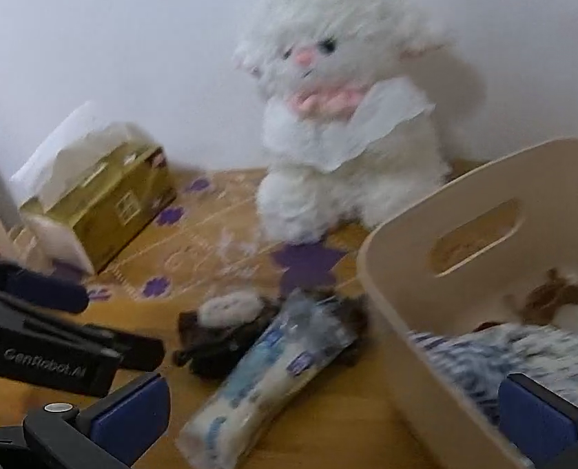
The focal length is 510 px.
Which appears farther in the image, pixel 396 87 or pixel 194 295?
pixel 194 295

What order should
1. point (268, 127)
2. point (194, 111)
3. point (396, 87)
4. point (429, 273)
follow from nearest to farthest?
point (429, 273)
point (396, 87)
point (268, 127)
point (194, 111)

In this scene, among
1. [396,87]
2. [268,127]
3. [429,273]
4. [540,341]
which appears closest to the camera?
[540,341]

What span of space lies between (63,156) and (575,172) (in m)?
0.426

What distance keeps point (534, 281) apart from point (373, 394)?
0.144 metres

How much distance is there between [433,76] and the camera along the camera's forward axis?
1.465ft

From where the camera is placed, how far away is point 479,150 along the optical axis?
0.483 meters

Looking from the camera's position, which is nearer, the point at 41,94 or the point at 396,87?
the point at 396,87

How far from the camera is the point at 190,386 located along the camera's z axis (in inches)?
13.54

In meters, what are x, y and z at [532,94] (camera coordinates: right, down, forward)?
(0.227, -0.135, 0.432)

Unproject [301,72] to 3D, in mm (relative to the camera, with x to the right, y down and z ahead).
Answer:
(8, -118, 362)

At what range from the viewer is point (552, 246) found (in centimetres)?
33.1

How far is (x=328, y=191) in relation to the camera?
1.361 feet

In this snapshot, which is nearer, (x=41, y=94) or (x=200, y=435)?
(x=200, y=435)

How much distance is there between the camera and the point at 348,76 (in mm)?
359

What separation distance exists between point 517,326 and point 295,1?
264mm

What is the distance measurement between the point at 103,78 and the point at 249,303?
329 mm

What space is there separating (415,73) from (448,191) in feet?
0.713

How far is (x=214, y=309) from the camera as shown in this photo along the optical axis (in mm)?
340

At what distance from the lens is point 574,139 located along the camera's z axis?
286 mm

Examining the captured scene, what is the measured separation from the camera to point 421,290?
0.293 metres

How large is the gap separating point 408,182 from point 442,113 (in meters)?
0.122

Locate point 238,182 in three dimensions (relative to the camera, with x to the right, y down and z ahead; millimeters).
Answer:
(-53, -54, 538)
